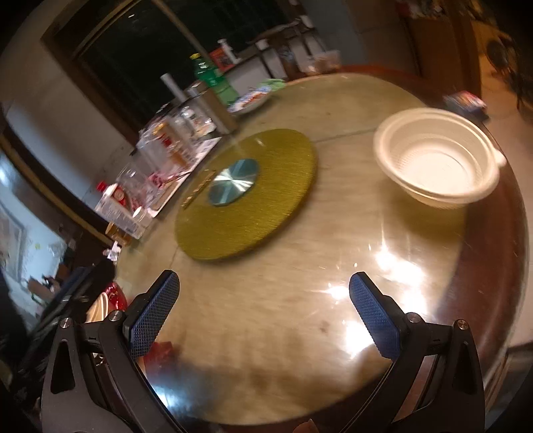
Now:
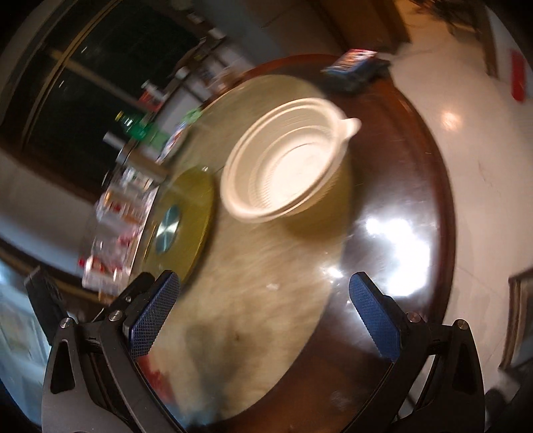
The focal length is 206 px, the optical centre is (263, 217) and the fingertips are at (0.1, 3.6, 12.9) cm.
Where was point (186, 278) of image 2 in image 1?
[256, 242]
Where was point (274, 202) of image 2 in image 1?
[408, 178]
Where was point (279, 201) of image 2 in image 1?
[412, 181]
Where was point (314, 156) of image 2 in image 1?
[452, 169]
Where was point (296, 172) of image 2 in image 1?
[434, 173]
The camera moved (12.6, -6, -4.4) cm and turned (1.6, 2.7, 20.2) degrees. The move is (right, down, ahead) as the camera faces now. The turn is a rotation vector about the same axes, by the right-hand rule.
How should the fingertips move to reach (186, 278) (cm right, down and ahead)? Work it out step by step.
Match in image 1: (256, 242)
Lens distortion: too large to triangulate
Depth by eye ≈ 32.9 cm
Right of the camera ≈ -13.5 cm
Down from the camera ≈ 10.5 cm
Offset = (right, down, depth) − fingertips = (-13.5, 10.5, 32.9) − (0.1, 3.6, 12.9) = (-13.6, 6.9, 20.0) cm
Between the fingers? no
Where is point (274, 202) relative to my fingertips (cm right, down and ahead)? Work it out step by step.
Match in image 1: (408, 178)
Lens distortion: too large to triangulate
Depth by eye ≈ 23.5 cm
Right of the camera = (x − centre x) × depth ÷ focal length = (274 − 263) × 23.5 ÷ 206 = 1.3 cm
Down from the camera = (y − centre y) × depth ÷ focal length = (202 − 217) × 23.5 ÷ 206 = -1.7 cm
Offset = (right, down, depth) − fingertips = (1.3, -1.7, 23.5) − (0.1, 3.6, 12.9) = (1.2, -5.3, 10.6) cm
Between the fingers? no
